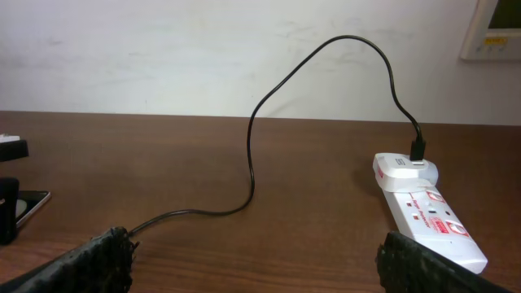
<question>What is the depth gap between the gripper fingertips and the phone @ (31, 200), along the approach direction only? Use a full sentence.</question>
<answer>Counting only the direction the gripper points, the phone @ (31, 200) is ahead of the jaw tips by 23.1 cm.</answer>
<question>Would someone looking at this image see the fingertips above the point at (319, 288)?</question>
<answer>Yes.</answer>
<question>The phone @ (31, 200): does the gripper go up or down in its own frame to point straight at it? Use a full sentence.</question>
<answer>To aim directly at the phone @ (31, 200), the end effector must shift, in its own frame, down.</answer>
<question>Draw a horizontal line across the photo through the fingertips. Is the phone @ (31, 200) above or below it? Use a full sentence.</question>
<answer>The phone @ (31, 200) appears above the fingertips in the photo.</answer>
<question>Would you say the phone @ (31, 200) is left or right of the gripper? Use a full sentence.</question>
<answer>Relative to the end effector, the phone @ (31, 200) falls on the left.</answer>
